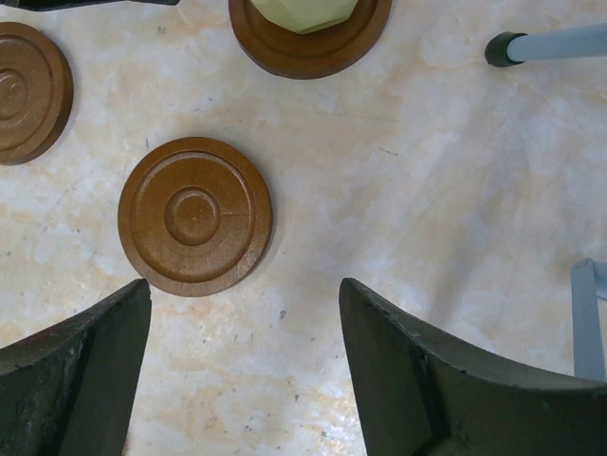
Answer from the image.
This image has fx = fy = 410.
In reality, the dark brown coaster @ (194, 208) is 109 mm wide.
